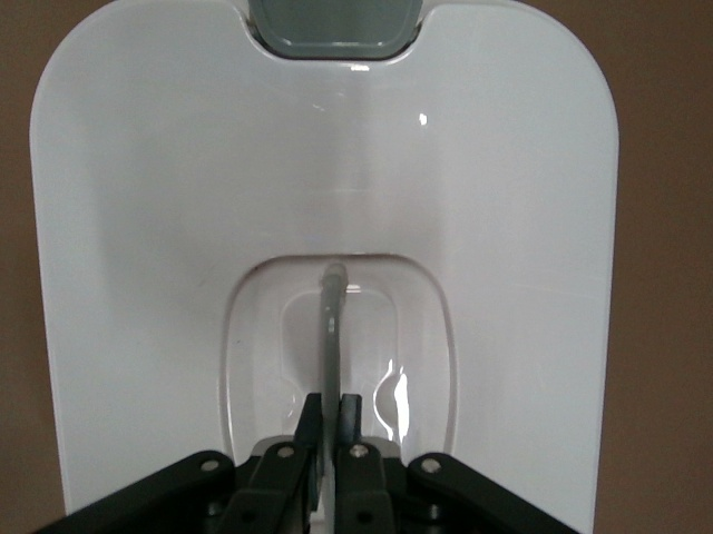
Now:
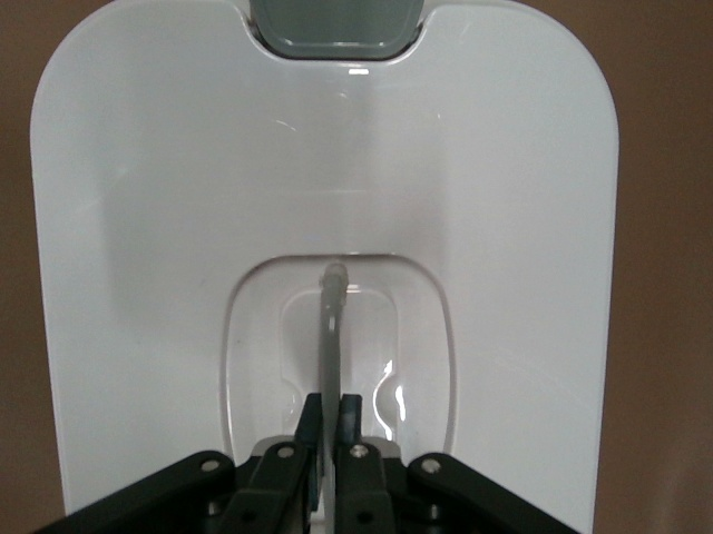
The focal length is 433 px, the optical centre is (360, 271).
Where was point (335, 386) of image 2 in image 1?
moved
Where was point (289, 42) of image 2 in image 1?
moved
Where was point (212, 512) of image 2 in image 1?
on the gripper
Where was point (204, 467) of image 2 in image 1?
on the gripper
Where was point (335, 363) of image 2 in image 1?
moved
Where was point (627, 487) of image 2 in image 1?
out of view
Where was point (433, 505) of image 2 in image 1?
on the gripper
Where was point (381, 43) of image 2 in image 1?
moved
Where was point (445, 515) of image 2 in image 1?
on the gripper
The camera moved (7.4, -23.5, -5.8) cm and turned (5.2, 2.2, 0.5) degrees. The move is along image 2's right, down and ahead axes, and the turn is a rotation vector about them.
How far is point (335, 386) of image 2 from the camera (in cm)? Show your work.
In image 1: it moved, so can't triangulate
Estimated depth: about 15.7 cm
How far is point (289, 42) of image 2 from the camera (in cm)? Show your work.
In image 1: it moved, so can't triangulate
Estimated depth: about 15.8 cm
